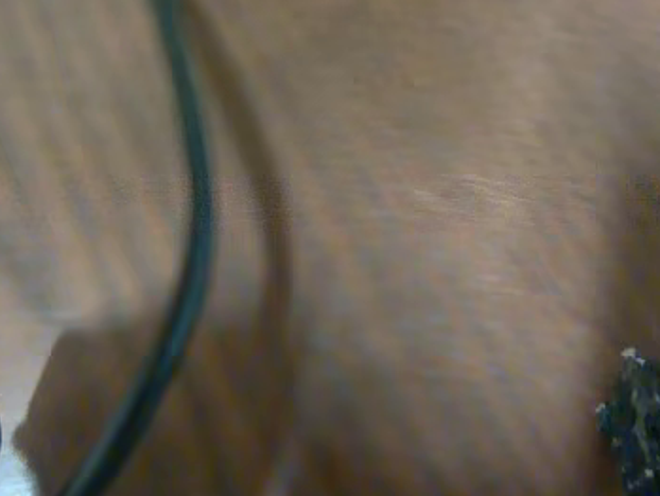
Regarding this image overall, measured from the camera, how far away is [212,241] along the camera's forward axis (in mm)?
112

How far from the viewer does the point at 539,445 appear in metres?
0.105

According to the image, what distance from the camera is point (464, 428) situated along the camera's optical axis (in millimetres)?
106

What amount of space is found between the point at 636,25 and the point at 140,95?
9.6cm

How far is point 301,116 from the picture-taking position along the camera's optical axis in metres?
0.116

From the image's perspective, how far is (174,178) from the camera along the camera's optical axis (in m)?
0.114

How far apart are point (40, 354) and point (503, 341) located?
0.082m

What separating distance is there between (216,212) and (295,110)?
25 mm

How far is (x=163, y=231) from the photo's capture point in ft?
0.369

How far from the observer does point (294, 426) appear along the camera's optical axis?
0.106m

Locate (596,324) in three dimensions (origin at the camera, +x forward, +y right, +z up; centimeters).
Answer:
(10.9, 4.5, -1.3)

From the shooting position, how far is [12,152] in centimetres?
11.6

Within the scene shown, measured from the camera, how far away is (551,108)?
115 mm

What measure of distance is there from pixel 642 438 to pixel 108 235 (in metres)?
0.093

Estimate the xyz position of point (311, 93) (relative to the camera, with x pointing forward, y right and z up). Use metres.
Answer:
(0.117, -0.004, 0.030)

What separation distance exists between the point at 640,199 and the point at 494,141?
0.089ft

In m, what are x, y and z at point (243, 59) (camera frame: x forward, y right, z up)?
(0.118, -0.017, 0.037)
